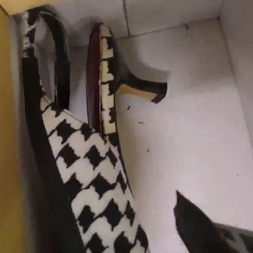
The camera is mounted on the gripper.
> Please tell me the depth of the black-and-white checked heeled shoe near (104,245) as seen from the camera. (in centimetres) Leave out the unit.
13.1
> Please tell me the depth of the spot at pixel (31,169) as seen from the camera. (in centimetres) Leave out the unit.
15.2
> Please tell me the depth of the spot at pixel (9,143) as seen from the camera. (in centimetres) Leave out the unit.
14.0
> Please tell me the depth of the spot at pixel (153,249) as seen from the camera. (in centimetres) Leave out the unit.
20.2
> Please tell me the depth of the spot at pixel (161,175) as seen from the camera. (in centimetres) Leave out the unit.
21.2
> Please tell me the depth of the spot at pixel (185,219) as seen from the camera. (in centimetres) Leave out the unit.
10.8
